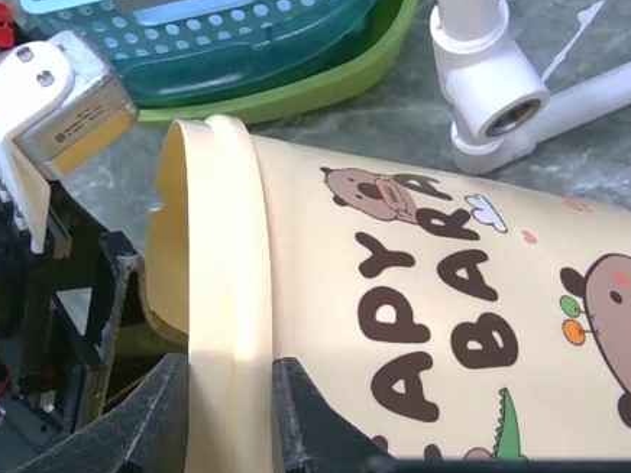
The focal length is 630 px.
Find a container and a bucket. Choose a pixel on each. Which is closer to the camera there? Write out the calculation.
Container: at (209, 49), depth ≈ 40.6 cm
Bucket: at (515, 324), depth ≈ 18.5 cm
Comparison: 18.5 < 40.6
Closer: bucket
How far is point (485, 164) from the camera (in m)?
0.412
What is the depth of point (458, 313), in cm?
18.0
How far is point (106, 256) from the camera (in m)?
0.242
